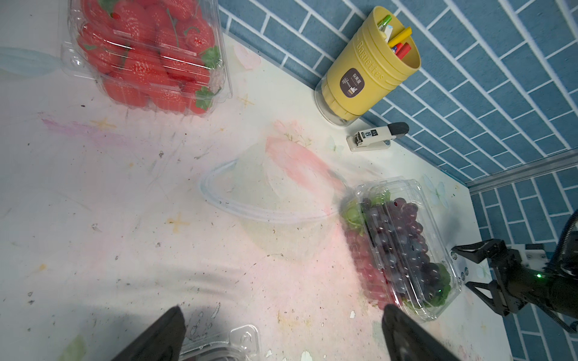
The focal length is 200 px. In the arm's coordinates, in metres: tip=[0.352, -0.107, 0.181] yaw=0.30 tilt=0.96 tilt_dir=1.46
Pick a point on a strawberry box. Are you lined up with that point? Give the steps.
Strawberry box: pixel (149, 48)
Going straight down, the gripper lands at: (210, 292)
Offset right in the picture ~ -0.103 m
Offset up in the picture ~ 0.229 m
Picture right, in the arm's axes = (cos(yaw), sin(yaw)) = (cos(0.30), sin(0.30)) = (0.955, 0.296)
Picture up, in the arm's axes = (-sin(yaw), cos(yaw)) = (-0.296, 0.955)
Move = offset right * picture right + offset up * picture up = -0.103 * (0.955, 0.296) + 0.229 * (-0.296, 0.955) = (-0.166, 0.188) m
Goal = tip + move = (0.352, -0.107) + (-0.166, 0.188) = (0.186, 0.081) m
Distance to move = sqrt((-0.166)**2 + 0.188**2) = 0.251 m
Lined up (within 0.02 m)? 0.251 >= 0.02, so no
